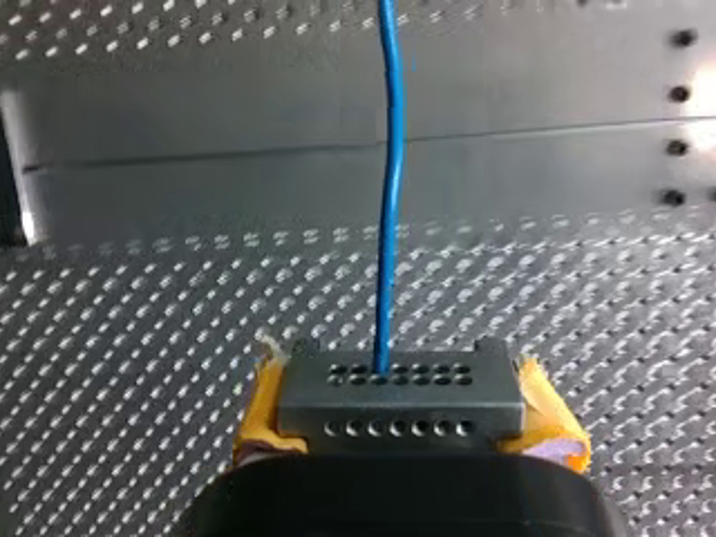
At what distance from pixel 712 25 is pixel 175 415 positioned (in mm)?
424

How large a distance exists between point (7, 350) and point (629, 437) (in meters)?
0.438

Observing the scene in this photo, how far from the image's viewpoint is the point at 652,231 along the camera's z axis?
411mm

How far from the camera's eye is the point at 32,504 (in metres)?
0.522

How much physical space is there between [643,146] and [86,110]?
346 millimetres

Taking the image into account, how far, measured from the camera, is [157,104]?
0.434m

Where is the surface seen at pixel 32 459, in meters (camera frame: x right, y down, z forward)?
(-0.243, 0.143, 0.513)

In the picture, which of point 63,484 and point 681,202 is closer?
point 681,202

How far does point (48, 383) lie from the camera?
1.621 feet

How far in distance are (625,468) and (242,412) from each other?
0.269 m

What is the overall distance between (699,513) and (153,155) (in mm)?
439

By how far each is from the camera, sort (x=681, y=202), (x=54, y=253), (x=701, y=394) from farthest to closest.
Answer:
(x=54, y=253) > (x=701, y=394) > (x=681, y=202)

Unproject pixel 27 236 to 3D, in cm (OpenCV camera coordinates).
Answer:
(-22.0, -2.1, 46.3)

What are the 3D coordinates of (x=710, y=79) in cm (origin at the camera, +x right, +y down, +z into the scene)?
(20.3, -10.9, 38.5)

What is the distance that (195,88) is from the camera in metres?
0.428

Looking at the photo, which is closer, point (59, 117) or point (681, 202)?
point (681, 202)

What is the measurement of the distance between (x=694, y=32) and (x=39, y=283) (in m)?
0.445

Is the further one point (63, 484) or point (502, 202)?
point (63, 484)

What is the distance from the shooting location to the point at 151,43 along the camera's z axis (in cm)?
42.4

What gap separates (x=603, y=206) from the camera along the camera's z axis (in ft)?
1.348

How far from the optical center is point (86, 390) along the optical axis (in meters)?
0.492

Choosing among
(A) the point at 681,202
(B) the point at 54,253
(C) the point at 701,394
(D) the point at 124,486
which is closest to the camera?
(A) the point at 681,202

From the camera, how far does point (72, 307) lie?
0.477 metres
